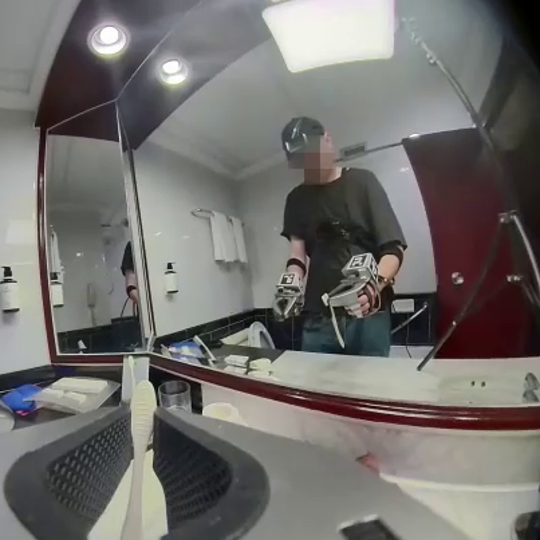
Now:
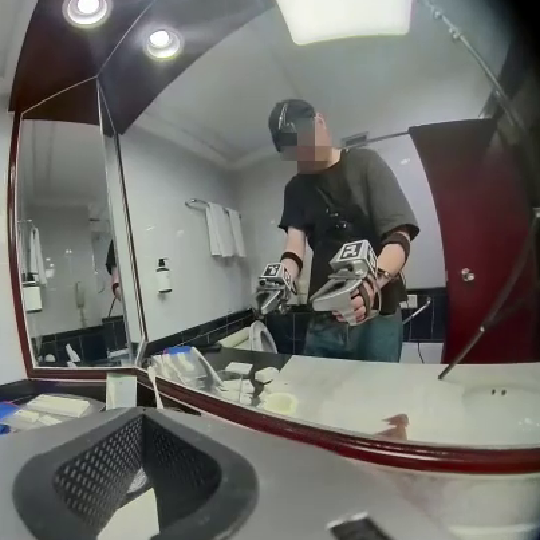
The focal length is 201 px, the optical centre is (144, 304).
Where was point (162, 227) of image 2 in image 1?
[170, 234]
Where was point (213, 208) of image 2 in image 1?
[217, 216]
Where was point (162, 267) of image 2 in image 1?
[170, 270]
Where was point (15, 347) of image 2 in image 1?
[41, 336]
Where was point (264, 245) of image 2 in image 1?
[265, 252]
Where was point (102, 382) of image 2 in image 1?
[119, 366]
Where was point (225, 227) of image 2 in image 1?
[228, 234]
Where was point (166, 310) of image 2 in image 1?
[173, 309]
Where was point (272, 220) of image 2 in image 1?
[275, 228]
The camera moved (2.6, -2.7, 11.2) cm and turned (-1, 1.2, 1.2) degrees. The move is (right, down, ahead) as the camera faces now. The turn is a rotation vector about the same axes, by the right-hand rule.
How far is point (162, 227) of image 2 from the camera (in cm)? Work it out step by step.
Same point in image 1: (170, 234)
Lens distortion: small
Without the rotation = (170, 234) rotated by (1, -1.2, -1.2) degrees = (164, 230)
Shift in y = 230 - 227 = 3 px, too small to triangulate
Estimated depth ≈ 101.4 cm
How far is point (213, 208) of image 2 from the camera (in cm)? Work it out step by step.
Same point in image 1: (217, 216)
Lens distortion: too large to triangulate
Estimated depth ≈ 120.9 cm
